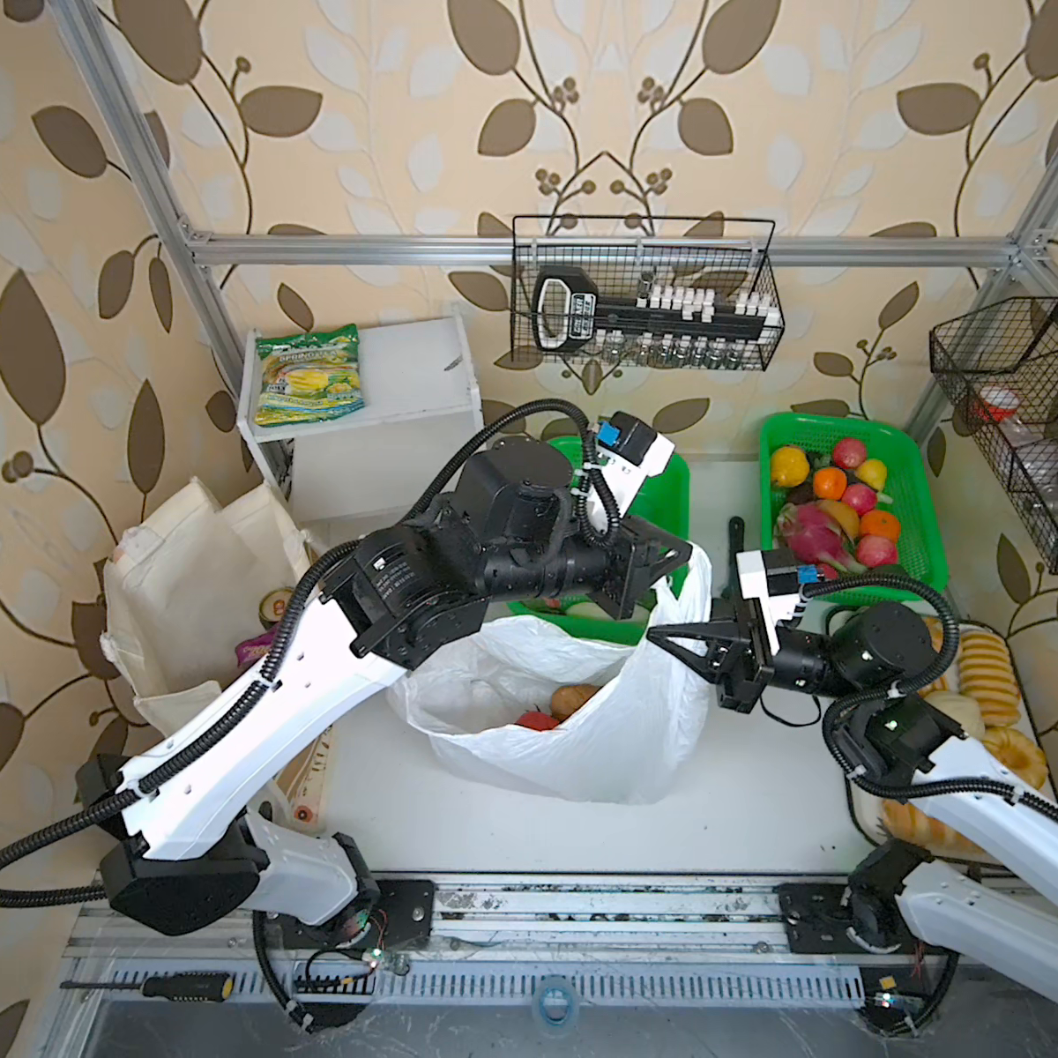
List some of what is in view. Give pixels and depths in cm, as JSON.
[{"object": "yellow lemon", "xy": [790, 465], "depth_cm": 109.6}, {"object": "orange fruit", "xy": [830, 482], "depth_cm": 110.6}]
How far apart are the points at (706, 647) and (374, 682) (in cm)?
32.3
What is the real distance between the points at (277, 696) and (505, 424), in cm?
27.1
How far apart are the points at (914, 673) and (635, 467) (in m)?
0.273
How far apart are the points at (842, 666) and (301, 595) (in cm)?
43.3
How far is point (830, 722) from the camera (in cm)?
56.6
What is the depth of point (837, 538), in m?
1.008
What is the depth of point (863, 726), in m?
0.554
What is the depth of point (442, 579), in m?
0.421
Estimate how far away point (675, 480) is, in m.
1.075
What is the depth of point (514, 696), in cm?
90.6
